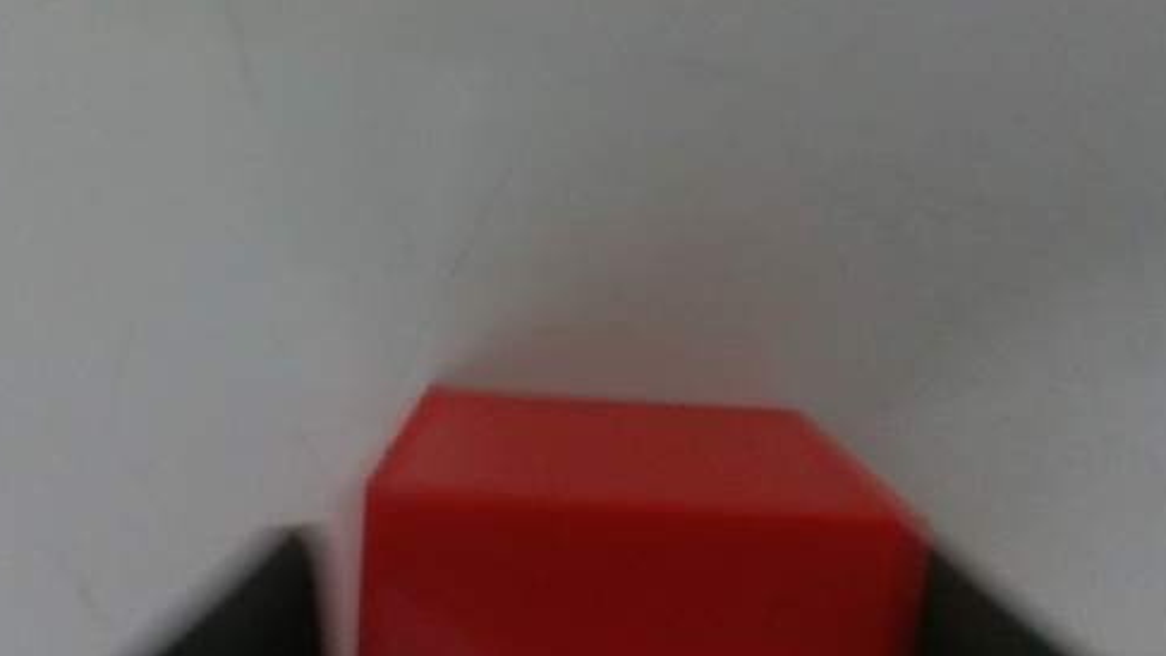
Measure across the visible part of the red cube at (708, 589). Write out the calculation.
Actual span ~ 5.1 cm
Edge pixels: (362, 573), (917, 600)
Apparent span = sqrt((917 - 362)**2 + (600 - 573)**2) = 556 px
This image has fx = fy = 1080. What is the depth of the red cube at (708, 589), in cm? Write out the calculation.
Distance from the camera = focal length * actual span / apparent span = 1080 * 5.1 / 556 = 9.9 cm
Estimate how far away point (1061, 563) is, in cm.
14.7
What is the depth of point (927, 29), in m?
0.14
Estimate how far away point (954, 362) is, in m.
0.14
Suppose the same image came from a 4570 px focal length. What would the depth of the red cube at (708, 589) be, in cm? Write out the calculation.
Distance from the camera = focal length * actual span / apparent span = 4570 * 5.1 / 556 = 41.9 cm
